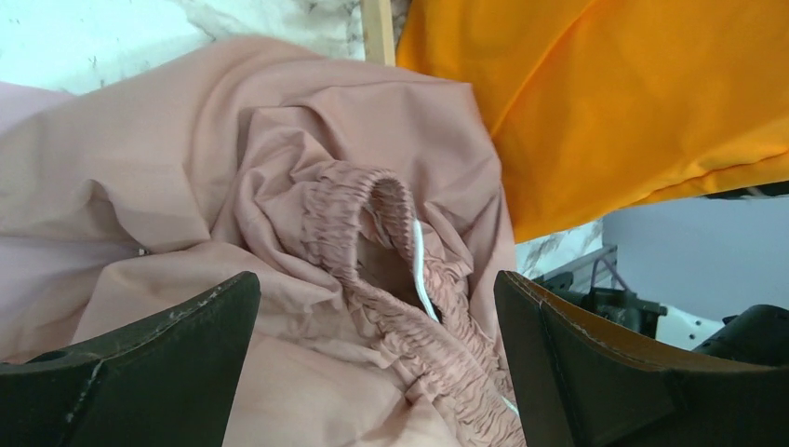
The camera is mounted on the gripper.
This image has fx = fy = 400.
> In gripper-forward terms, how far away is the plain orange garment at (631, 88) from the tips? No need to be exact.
11cm ahead.
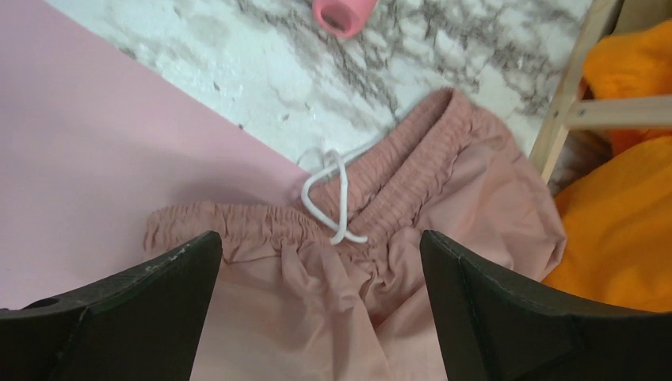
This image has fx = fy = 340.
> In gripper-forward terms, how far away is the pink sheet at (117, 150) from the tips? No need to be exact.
10cm ahead.
